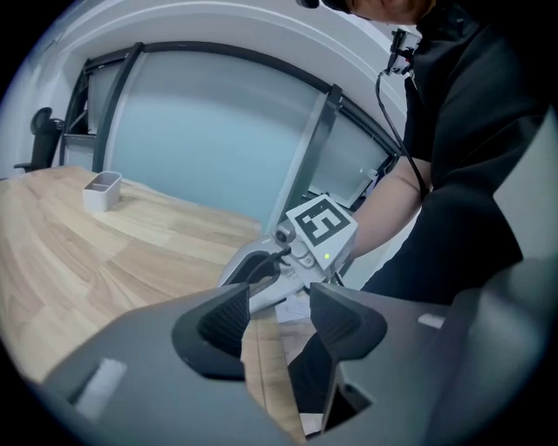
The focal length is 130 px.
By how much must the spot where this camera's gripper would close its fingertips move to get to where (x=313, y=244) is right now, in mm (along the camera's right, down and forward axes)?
(31, -27, 33)

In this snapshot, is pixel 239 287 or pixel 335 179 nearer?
pixel 239 287

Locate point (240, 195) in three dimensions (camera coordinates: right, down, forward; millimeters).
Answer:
(-288, -192, 957)

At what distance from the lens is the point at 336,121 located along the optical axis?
897mm

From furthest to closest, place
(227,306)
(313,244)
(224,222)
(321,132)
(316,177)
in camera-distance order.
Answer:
1. (316,177)
2. (321,132)
3. (224,222)
4. (313,244)
5. (227,306)

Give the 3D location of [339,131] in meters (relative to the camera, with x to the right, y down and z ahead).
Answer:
(0.522, -0.765, 0.941)

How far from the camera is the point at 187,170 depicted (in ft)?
2.649

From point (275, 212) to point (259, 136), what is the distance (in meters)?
0.589

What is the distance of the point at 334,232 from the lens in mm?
140

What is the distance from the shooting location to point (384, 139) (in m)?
0.894

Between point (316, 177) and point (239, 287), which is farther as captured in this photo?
point (316, 177)

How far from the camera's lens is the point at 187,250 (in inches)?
10.43

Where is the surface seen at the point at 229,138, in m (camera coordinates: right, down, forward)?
(-0.339, -0.572, 0.797)

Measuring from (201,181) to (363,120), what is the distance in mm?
1365

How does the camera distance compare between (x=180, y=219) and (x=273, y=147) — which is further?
(x=273, y=147)

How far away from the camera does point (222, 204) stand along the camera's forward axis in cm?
95.4

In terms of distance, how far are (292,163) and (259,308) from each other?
982mm

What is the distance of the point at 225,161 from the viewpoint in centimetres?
84.7

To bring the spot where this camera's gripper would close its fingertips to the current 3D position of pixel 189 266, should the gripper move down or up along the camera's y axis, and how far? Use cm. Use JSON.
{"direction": "down", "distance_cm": 3.9}

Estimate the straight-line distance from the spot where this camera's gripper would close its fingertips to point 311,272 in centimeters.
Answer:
5.3

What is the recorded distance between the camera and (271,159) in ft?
2.975

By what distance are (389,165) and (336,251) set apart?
1572 mm

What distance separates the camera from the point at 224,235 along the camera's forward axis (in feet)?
1.282

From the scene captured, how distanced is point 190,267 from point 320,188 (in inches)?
46.66

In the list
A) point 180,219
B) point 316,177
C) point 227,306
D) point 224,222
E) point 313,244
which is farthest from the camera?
point 316,177

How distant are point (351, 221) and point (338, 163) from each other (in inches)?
46.42

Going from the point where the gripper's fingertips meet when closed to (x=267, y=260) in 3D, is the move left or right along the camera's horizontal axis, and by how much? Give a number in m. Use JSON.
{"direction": "left", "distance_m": 0.024}
